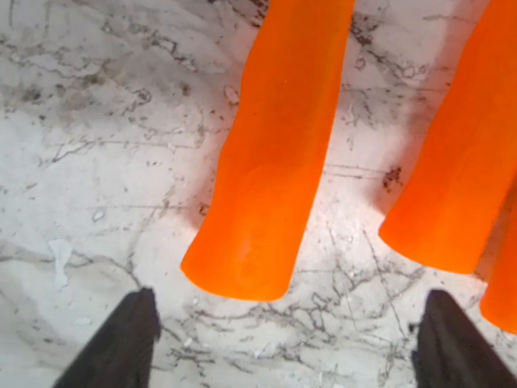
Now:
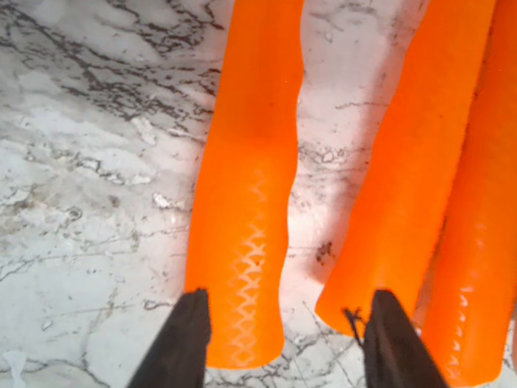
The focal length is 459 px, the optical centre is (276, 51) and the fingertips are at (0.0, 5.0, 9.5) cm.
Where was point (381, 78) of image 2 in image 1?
out of view
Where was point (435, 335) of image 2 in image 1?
[507, 278]
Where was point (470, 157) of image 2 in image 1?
out of view
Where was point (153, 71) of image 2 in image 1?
out of view
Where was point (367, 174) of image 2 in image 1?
[446, 96]
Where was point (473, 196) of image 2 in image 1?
out of view
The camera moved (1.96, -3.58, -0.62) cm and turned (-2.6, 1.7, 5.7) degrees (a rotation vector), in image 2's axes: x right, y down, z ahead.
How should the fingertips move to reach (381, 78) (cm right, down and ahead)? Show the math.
In image 1: out of view, so can't triangulate
Estimated depth: about 14.3 cm
Right of the camera = (x - centre x) * depth / focal length = (381 - 276) * 14.3 / 459 = 3.3 cm
Down from the camera = (y - centre y) * depth / focal length = (78 - 51) * 14.3 / 459 = 0.8 cm
Offset = (right, down, depth) - fingertips = (3.3, 0.8, 14.3) - (0.0, 5.0, 9.5) = (3.3, -4.2, 4.8) cm
If I closed now, would that point be between the fingertips? no
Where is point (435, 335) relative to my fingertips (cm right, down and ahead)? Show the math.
In image 1: (507, 278)
Lens distortion: small
Corrected for the turn = (507, 278) rotated by (2.6, -1.7, -5.7) degrees = (505, 227)
Disparity in y = 227 - 335 = -108 px
Pixels from centre = 227 - 51 = 176 px
Depth = (focal length * move down - pixels from centre * move ahead) / disparity = (459 * (-3.58) - 176 * (-0.62)) / (-108) = (-1643.22 - (-109.12)) / (-108) = -1534.1 / (-108) = 14.2 cm
Right of the camera: about 4.9 cm
Down from the camera: about 8.2 cm
Offset = (right, down, depth) - fingertips = (4.9, 8.2, 14.2) - (0.0, 5.0, 9.5) = (4.9, 3.2, 4.7) cm
If I closed now, would that point be between the fingertips? no
